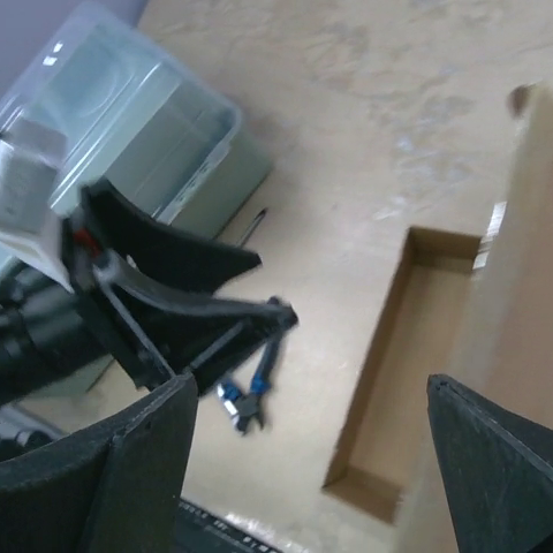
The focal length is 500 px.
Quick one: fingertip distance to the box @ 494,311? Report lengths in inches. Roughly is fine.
4 inches
